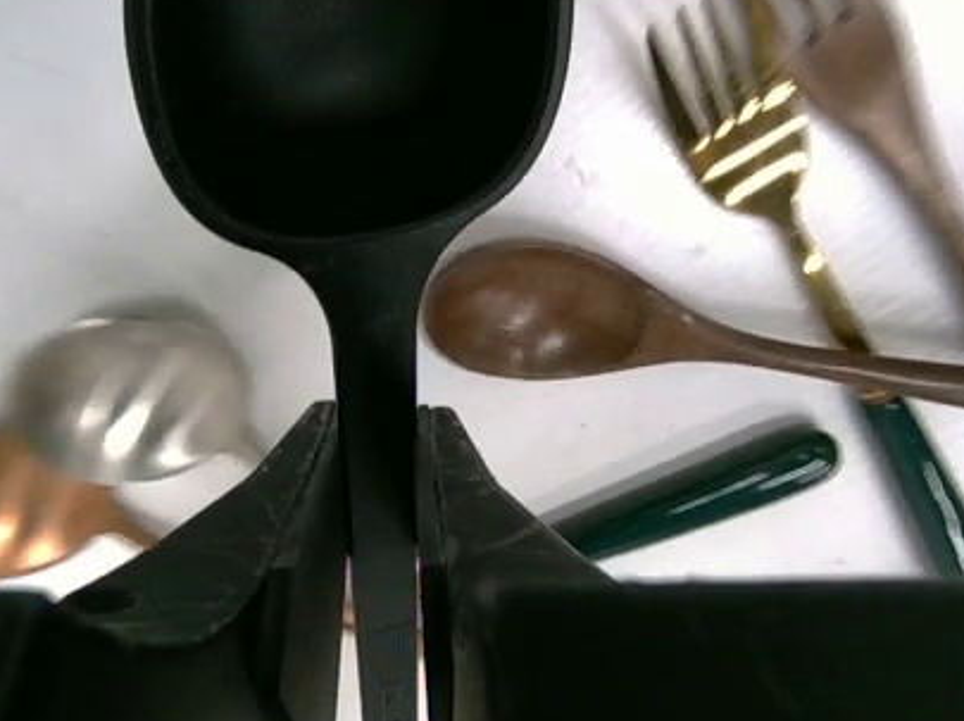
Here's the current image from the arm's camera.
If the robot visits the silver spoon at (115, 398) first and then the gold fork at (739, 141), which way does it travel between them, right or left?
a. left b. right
b.
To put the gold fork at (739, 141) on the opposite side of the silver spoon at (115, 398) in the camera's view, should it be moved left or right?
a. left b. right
a.
